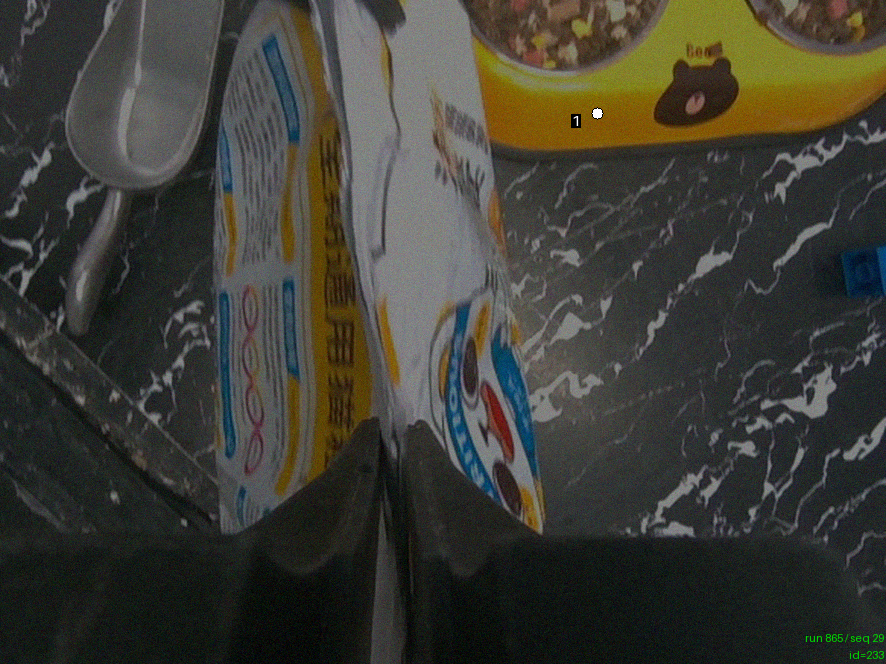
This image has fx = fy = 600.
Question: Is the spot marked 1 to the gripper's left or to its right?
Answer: right

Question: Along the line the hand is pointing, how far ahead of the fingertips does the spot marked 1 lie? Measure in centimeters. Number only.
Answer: 28

